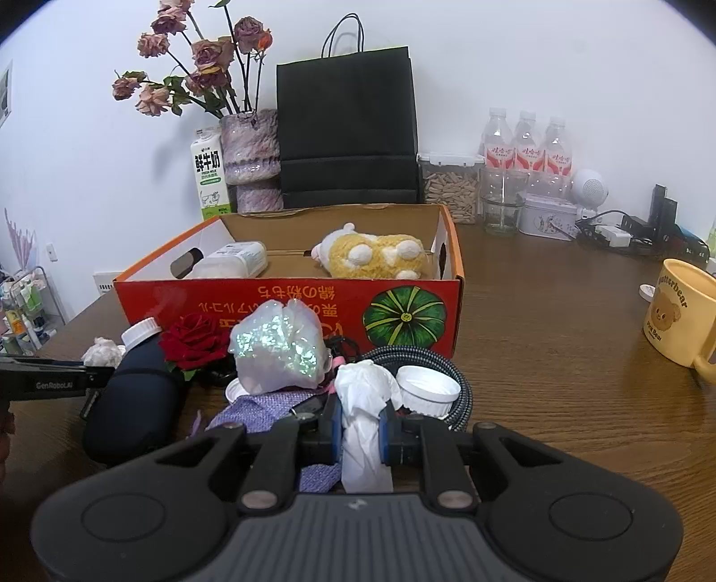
Which is further off, the yellow plush sheep near (374, 255) or the crinkled iridescent plastic bag near (278, 347)?
a) the yellow plush sheep b) the crinkled iridescent plastic bag
Answer: a
Which one's further back, the spot at (237, 321) or the loose white lid near (428, 390)?
a) the spot at (237, 321) b) the loose white lid near (428, 390)
Answer: a
Checking: how far is the lilac knitted pouch near (264, 410) from my camera right now?
a) 69 mm b) 119 mm c) 41 mm d) 203 mm
Answer: d
How long would a straight line from the loose white lid near (428, 390) to the lilac knitted pouch near (264, 410) be?
a) 223 mm b) 22 mm c) 103 mm d) 48 mm
Answer: c
I need the actual distance from the crinkled iridescent plastic bag near (278, 347) to the black paper bag near (347, 130), not the on-screen one.
a) 483 mm b) 334 mm
Answer: a
Need depth of the black paper bag near (347, 130) from the camera.
a) 283 mm b) 514 mm
Answer: b
Is the spot at (128, 127) or is the spot at (343, 85) the farther one from the camera?
a) the spot at (128, 127) b) the spot at (343, 85)
Answer: a
